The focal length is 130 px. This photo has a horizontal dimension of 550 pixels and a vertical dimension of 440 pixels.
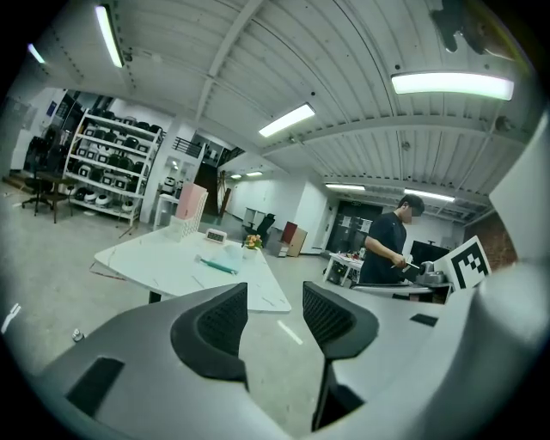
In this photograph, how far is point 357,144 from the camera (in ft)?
6.946

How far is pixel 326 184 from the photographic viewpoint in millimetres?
3883

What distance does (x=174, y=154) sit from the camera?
142.49 inches

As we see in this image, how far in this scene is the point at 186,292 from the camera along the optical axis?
30.3 cm

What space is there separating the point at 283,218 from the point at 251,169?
8.504 ft

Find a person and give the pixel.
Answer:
(388, 249)

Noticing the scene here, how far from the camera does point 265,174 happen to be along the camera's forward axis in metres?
5.057

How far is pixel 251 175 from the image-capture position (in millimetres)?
5296

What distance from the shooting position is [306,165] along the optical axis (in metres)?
3.792

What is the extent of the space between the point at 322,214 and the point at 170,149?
4934 mm

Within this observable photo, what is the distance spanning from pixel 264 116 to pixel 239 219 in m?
3.835

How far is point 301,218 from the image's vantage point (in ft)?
13.201

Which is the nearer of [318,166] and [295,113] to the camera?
[295,113]

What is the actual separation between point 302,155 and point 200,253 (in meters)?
3.463

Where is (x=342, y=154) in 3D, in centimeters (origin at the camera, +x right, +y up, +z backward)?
(154.5, 152.6, -263.8)

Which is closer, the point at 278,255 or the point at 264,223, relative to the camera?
the point at 278,255

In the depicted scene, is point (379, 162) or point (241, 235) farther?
point (241, 235)

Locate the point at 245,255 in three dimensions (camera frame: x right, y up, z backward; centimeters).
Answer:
(-17.6, -20.8, -72.2)
